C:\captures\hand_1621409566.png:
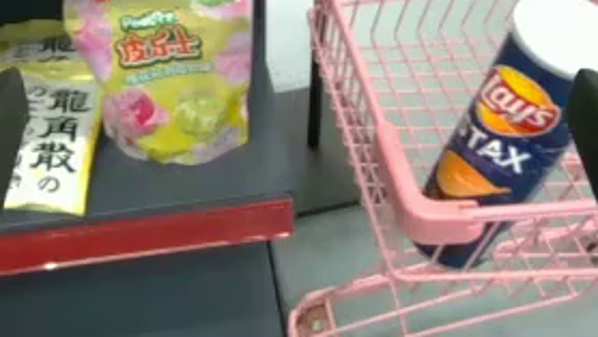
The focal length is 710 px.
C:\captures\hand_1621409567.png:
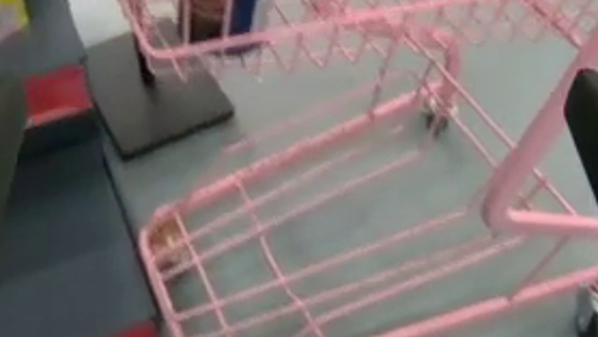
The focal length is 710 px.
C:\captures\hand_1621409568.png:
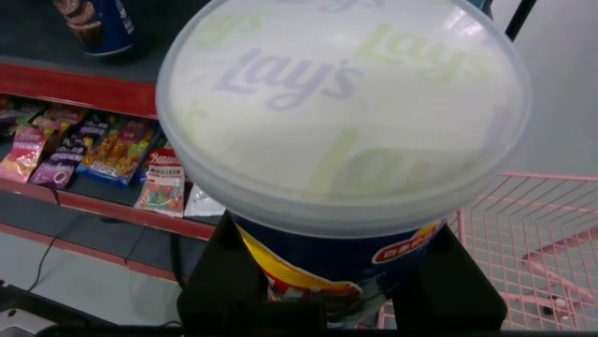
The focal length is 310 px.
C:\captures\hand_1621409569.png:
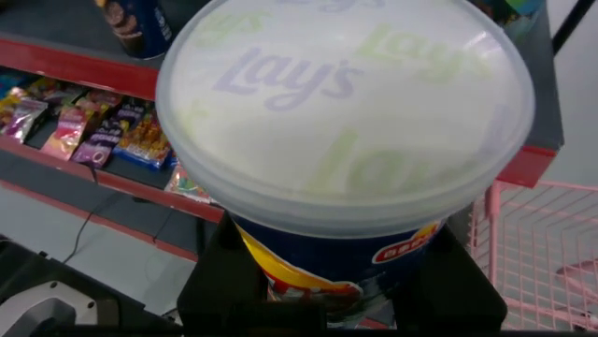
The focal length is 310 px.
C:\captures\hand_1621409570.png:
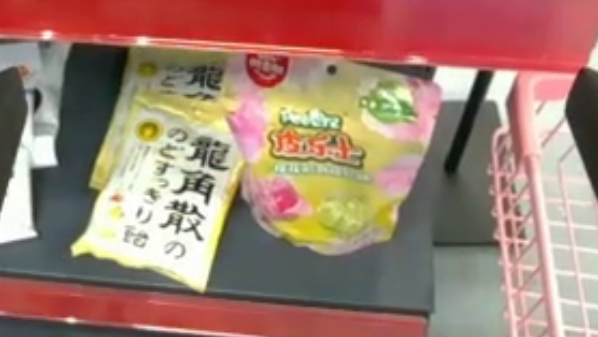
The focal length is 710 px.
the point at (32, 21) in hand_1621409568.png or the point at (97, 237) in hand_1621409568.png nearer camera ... the point at (32, 21) in hand_1621409568.png
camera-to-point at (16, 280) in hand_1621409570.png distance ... 0.65 m
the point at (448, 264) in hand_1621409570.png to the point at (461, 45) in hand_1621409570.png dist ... 0.97 m
